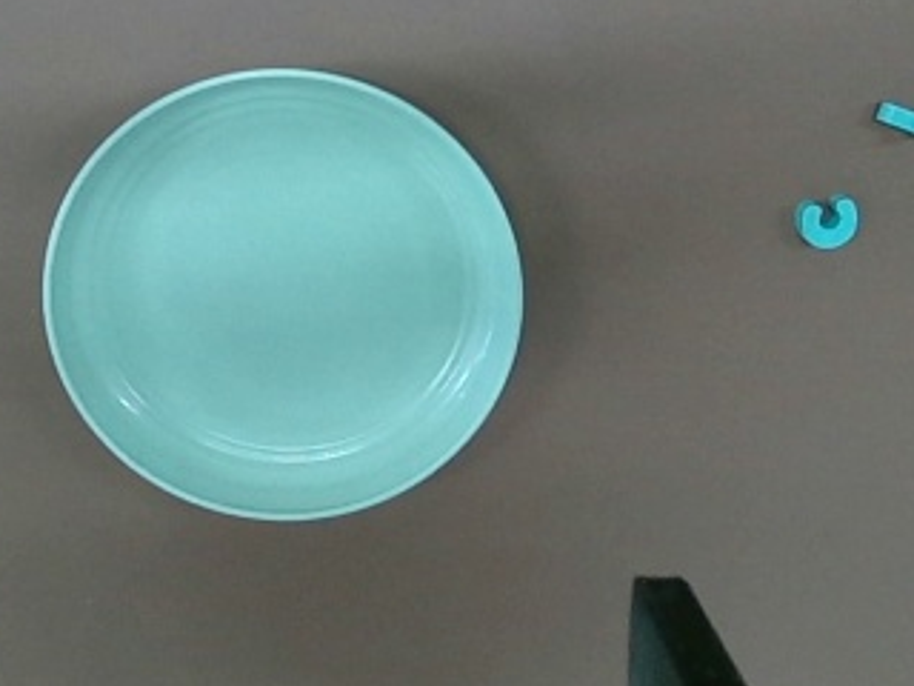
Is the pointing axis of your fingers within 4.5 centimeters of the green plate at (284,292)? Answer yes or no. yes
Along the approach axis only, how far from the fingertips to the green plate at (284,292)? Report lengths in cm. approximately 31.6 centimeters
